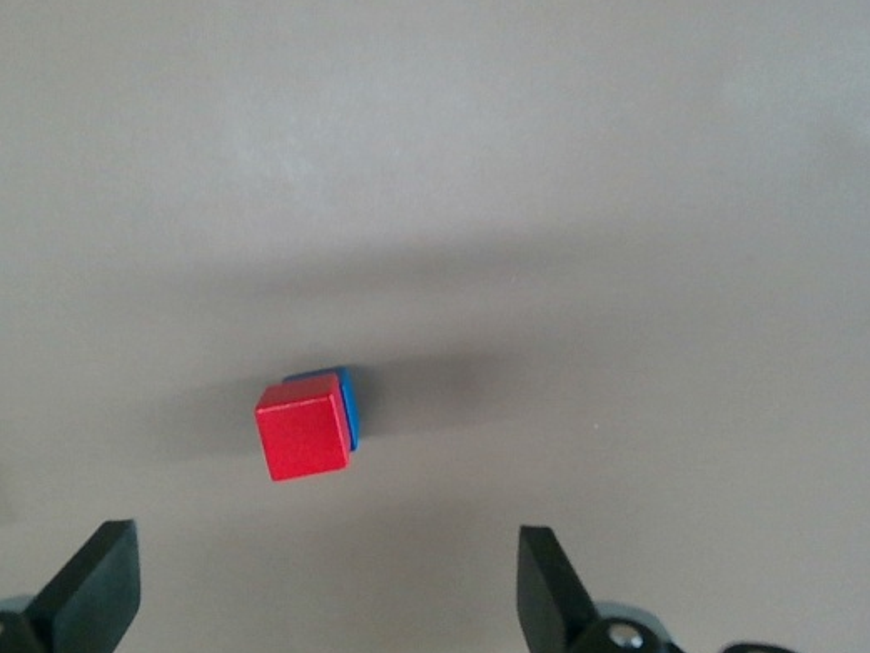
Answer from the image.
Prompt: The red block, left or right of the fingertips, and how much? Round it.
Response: left by 3 cm

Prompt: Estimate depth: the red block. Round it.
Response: approximately 39 cm

